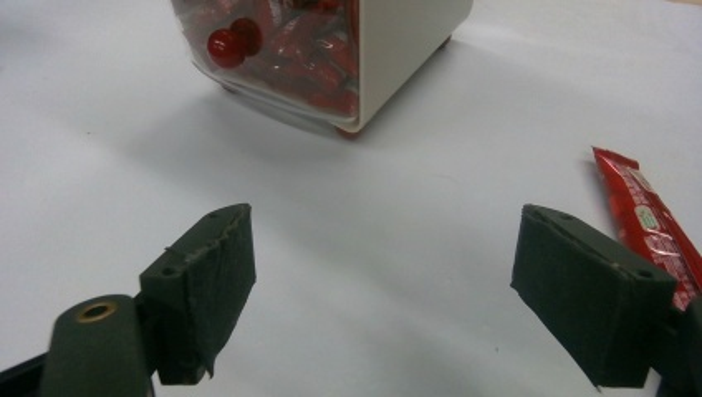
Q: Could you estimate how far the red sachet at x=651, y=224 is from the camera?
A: approximately 5.7in
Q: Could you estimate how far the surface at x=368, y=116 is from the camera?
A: approximately 7.3in
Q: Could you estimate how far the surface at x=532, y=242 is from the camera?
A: approximately 3.4in
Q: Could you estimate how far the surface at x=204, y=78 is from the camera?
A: approximately 10.0in
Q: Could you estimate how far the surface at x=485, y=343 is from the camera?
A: approximately 5.2in
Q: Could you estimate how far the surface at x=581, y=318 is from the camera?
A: approximately 2.8in
